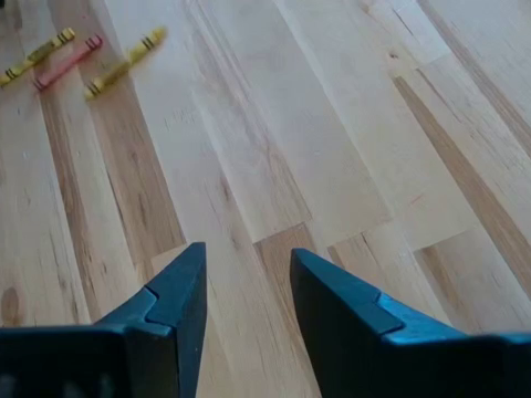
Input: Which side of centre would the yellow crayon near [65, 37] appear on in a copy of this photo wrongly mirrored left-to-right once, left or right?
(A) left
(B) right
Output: (B) right
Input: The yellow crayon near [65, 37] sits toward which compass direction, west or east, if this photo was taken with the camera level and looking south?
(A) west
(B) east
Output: (B) east
